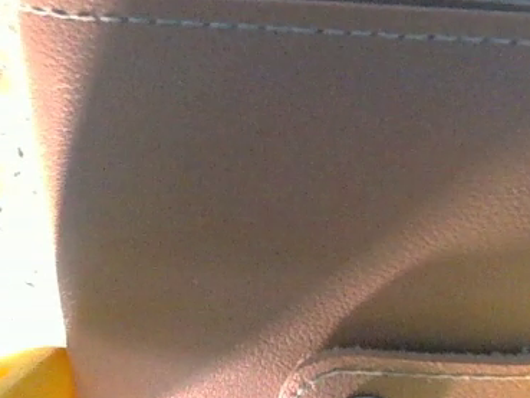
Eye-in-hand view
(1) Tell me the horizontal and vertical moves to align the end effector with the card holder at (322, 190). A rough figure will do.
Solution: 0 cm to the right; 4 cm up
